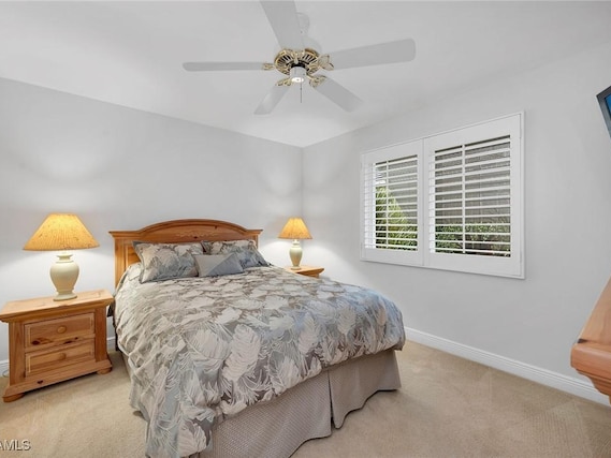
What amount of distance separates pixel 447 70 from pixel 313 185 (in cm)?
244

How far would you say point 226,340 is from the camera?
4.76 feet

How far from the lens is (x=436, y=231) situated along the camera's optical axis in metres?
3.07

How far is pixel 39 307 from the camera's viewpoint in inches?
87.2

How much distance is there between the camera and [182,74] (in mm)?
2469

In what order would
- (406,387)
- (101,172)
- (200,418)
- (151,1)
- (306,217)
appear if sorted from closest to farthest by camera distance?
(200,418) < (151,1) < (406,387) < (101,172) < (306,217)

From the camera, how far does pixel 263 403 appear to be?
1539 mm

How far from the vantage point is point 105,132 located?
298 centimetres

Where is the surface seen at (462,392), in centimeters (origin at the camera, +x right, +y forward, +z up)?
(120, 227, -125)

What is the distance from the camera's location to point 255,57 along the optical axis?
2.20 metres

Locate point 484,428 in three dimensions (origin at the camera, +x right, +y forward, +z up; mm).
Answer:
(1127, 1865, -1257)

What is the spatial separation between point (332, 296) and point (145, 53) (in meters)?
2.26

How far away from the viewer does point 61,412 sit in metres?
1.97

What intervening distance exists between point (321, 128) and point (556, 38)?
2328 mm

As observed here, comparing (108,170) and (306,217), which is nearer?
(108,170)

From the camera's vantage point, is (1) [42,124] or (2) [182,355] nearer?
(2) [182,355]

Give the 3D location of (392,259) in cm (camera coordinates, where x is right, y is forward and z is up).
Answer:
(101, 344, -35)

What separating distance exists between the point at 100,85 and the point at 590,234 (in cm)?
423

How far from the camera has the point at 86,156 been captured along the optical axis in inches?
113

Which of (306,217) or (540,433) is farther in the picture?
(306,217)

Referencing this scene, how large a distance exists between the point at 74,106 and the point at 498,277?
4.30 meters

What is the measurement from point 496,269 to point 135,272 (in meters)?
3.36

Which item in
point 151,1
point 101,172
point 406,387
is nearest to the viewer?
point 151,1
